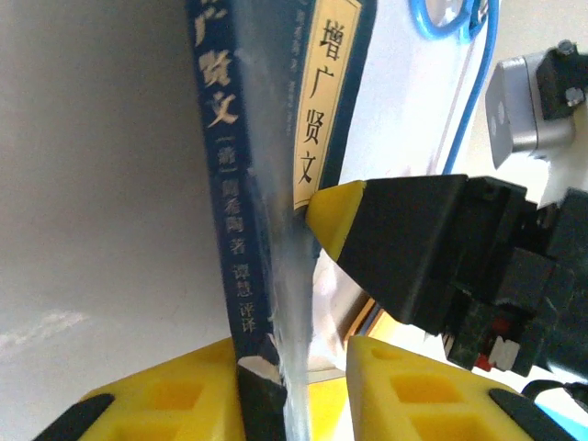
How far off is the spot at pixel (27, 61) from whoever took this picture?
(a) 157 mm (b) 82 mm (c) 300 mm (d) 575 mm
b
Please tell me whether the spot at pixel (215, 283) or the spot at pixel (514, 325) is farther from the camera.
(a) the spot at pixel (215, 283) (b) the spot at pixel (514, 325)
a
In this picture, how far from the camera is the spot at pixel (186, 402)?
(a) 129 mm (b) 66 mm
b
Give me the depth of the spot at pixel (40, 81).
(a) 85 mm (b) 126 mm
a
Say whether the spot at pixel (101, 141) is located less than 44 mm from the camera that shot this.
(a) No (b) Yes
a
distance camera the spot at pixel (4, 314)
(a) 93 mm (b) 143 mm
a
